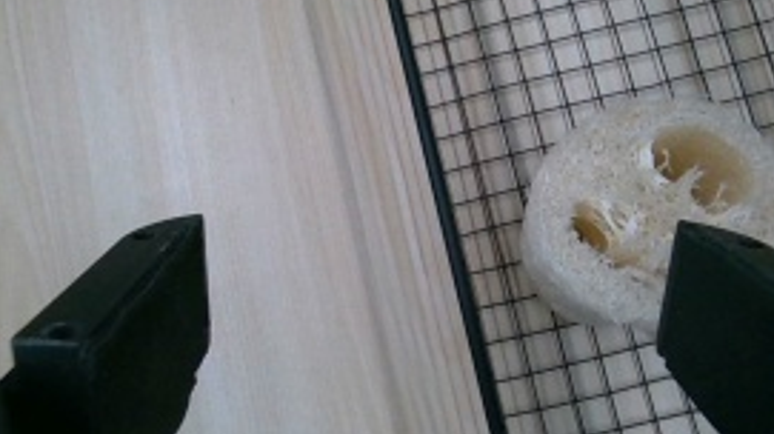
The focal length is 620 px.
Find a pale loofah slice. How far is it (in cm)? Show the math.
Location: (641, 198)
Edge pixels: (529, 272), (769, 145)
Size in the image = sqrt((769 - 529)^2 + (272 - 145)^2) = 272 px
True size: about 6.4 cm
Distance = focal length * true size / size in the image = 620 * 6.4 / 272 = 14.6 cm
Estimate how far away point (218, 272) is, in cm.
24.2
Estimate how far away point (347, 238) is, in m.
0.238
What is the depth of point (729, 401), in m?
0.080
